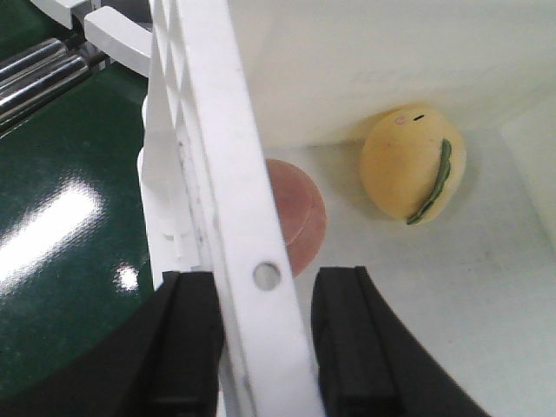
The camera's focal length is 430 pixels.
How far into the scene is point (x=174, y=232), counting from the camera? 12.3in
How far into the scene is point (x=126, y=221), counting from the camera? 15.2in
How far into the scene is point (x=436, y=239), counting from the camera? 14.8in
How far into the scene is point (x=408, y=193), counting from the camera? 12.8in
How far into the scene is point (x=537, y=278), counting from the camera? 15.3in
